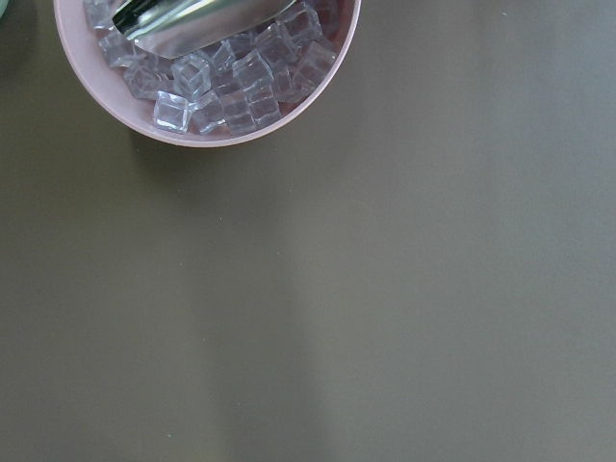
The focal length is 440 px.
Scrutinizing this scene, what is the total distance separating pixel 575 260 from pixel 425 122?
16.5 centimetres

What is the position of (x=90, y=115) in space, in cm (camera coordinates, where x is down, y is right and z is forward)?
(-10.0, -19.0, 38.7)

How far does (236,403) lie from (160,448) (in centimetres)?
8.3

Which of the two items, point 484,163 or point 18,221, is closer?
point 484,163

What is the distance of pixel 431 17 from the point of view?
14.13 inches

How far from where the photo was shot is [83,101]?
1.269 feet

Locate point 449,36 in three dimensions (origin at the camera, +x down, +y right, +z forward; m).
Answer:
(-0.156, 0.113, 0.359)

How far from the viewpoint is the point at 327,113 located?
1.215ft

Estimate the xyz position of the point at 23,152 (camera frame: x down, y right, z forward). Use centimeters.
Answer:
(-6.8, -25.3, 39.4)

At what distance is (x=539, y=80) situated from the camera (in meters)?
0.355

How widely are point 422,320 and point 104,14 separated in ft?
1.097

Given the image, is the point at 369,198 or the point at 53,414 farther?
the point at 53,414

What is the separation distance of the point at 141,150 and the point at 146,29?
0.120 m

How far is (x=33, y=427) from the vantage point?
41.0 centimetres

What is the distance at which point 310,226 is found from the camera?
1.238ft

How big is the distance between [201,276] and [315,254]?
0.332 ft

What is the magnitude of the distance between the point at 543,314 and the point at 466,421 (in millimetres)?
111

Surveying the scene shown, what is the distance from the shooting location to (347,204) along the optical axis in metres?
0.374

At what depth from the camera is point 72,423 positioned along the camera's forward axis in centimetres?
40.6

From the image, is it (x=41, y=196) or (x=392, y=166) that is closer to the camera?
(x=392, y=166)

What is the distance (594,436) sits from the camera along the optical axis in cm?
37.0
